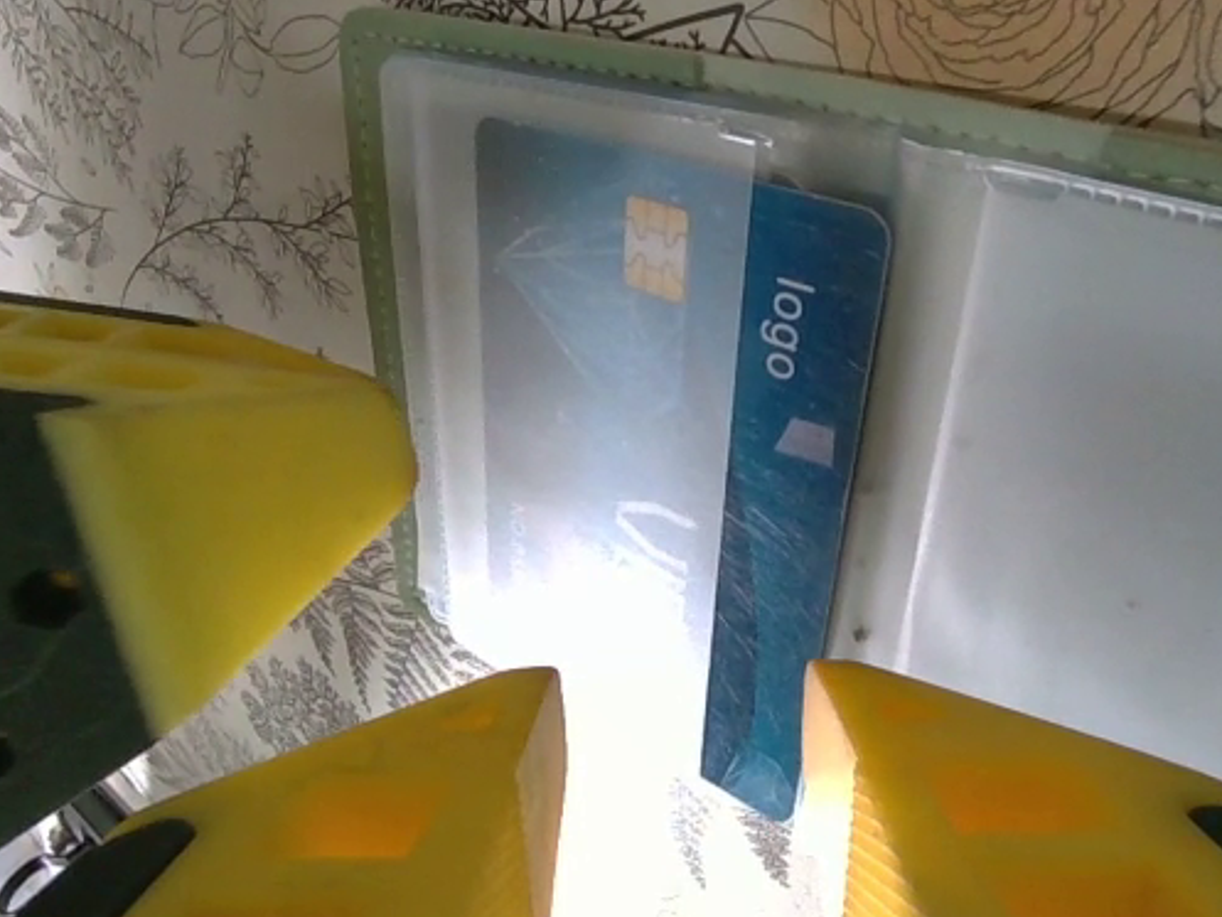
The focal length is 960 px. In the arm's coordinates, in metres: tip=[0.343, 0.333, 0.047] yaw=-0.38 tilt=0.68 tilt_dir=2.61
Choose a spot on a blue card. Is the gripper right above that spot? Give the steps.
Blue card: at (802, 495)
Spot straight below the gripper: (834, 572)
Offset right in the picture ~ -0.005 m
Offset up in the picture ~ 0.009 m
Picture right, in the arm's axes = (cos(yaw), sin(yaw)) = (cos(-0.38), sin(-0.38)) = (0.929, -0.371)
Picture up, in the arm's axes = (-sin(yaw), cos(yaw)) = (0.371, 0.929)
Move = offset right * picture right + offset up * picture up = -0.005 * (0.929, -0.371) + 0.009 * (0.371, 0.929) = (-0.001, 0.010) m
Goal = tip + move = (0.343, 0.333) + (-0.001, 0.010) = (0.342, 0.343) m
Length of the move = sqrt((-0.001)**2 + 0.010**2) = 0.010 m
Lined up (within 0.02 m)? 0.010 < 0.02, so yes
